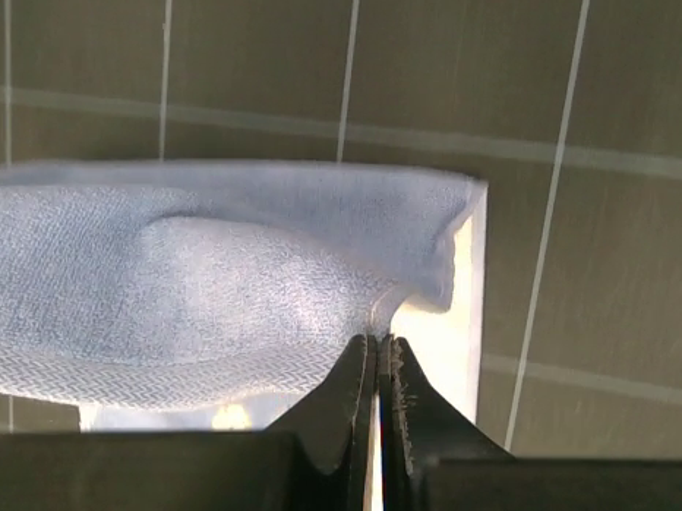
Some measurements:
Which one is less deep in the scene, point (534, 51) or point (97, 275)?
point (97, 275)
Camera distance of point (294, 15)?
298 millimetres
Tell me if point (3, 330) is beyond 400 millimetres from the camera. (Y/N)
N
